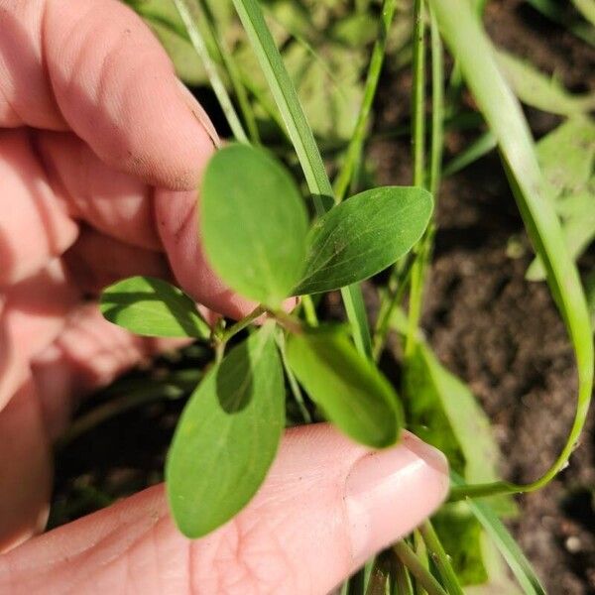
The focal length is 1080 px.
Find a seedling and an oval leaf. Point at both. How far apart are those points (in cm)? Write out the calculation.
Seedling: pixel (253, 365), depth ≈ 14.1 cm
Oval leaf: pixel (227, 436), depth ≈ 13.7 cm
Difference across the image ≈ 0.9 cm
Depth difference = 14.1 - 13.7 = 0.4 cm
Total distance = sqrt(difference across the image^2 + depth difference^2) = sqrt(0.9^2 + 0.4^2) = 1.0 cm
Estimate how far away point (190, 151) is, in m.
0.18
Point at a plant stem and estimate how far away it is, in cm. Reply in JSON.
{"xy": [436, 107], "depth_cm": 19.5}
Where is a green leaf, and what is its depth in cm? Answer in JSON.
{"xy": [461, 448], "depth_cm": 21.4}
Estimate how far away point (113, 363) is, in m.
0.26
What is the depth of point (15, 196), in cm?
20.8
